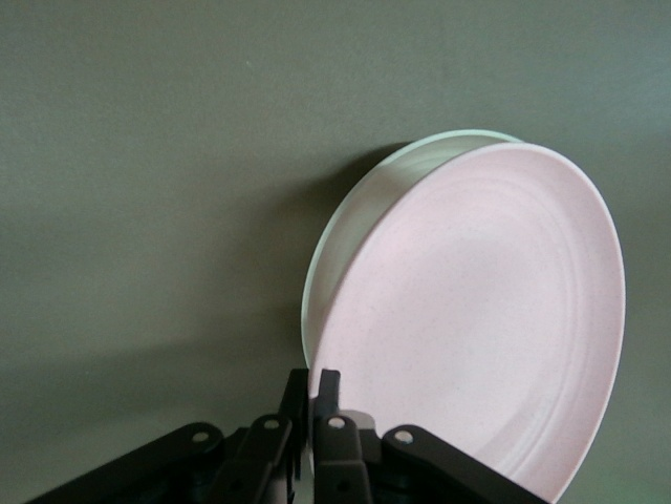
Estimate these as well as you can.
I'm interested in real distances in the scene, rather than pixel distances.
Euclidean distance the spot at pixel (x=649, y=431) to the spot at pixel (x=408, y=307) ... 35.6 cm
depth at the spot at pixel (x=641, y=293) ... 33.2 cm
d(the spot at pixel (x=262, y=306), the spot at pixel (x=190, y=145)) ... 9.1 cm
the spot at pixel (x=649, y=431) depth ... 37.8 cm
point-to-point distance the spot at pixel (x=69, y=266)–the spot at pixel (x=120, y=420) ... 8.6 cm
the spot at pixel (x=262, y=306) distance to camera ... 22.6 cm
